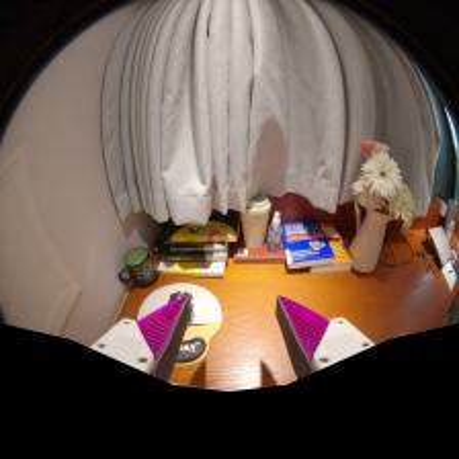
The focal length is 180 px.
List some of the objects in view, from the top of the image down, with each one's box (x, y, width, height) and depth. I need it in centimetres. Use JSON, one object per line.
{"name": "beige travel cup", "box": [242, 195, 28, 53], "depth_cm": 51.1}
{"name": "white flower vase", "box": [348, 209, 43, 64], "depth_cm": 42.7}
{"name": "clear plastic bottle", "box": [266, 211, 17, 41], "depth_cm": 50.3}
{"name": "black and yellow book", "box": [156, 211, 84, 37], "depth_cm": 56.2}
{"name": "blue book", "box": [283, 217, 51, 51], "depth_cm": 52.2}
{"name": "red book", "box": [234, 242, 51, 20], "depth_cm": 56.3}
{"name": "dark green mug", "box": [119, 248, 39, 39], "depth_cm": 44.8}

